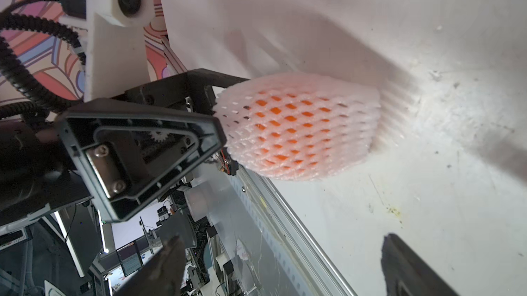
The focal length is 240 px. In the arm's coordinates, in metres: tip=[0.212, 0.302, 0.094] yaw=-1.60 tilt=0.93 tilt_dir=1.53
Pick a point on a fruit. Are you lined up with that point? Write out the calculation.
Fruit: at (299, 126)
Going straight down, the gripper lands at: (401, 166)
Offset right in the image ≈ -0.039 m
Offset up in the image ≈ 0.023 m
Image right, in the arm's axes = (cos(yaw), sin(yaw)) = (cos(-1.60), sin(-1.60)) = (-0.029, -1.000)
Image up, in the arm's axes = (-sin(yaw), cos(yaw)) = (1.000, -0.029)
Move = offset right · image right + offset up · image up = -0.039 · (-0.029, -1.000) + 0.023 · (1.000, -0.029) = (0.024, 0.038) m
New position = tip + move = (0.212, 0.302) + (0.024, 0.038) = (0.236, 0.340) m
Distance to move = √(0.024² + 0.038²) = 0.045 m
Lined up (within 0.02 m)? 0.045 ≥ 0.02, so no
